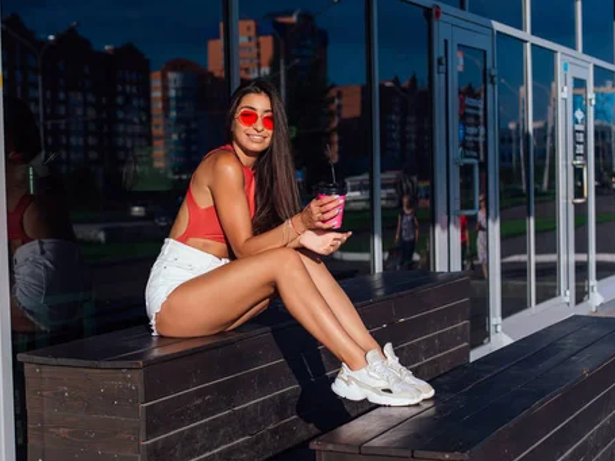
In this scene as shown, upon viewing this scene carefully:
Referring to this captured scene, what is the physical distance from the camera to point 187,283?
368 centimetres

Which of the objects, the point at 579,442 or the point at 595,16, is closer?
the point at 579,442

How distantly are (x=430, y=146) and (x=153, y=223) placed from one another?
111 inches

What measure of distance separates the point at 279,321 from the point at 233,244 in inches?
16.1

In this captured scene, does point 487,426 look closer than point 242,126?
Yes

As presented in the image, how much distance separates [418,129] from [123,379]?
375 centimetres

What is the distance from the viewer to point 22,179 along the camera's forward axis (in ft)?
12.3

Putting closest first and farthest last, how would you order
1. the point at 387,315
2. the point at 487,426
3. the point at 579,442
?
the point at 487,426
the point at 579,442
the point at 387,315

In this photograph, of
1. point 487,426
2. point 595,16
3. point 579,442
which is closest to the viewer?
point 487,426

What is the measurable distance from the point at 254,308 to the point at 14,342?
82 centimetres

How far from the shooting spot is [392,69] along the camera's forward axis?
6284mm

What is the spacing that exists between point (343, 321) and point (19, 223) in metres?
1.15

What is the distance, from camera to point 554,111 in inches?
353

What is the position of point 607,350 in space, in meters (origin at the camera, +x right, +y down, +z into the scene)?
(1.12, 0.45, 4.19)

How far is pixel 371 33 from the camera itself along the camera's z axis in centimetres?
603

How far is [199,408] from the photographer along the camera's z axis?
3441 mm

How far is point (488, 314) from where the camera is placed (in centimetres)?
757

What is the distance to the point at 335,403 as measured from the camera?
431 centimetres

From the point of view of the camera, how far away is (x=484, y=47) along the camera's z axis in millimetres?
7464

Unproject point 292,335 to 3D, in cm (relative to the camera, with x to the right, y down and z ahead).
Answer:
(-5, 38, 401)

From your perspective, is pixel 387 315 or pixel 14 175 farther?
pixel 387 315

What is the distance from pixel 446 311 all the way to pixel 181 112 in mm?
1684

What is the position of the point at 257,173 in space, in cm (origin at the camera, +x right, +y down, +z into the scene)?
(-18, -20, 399)
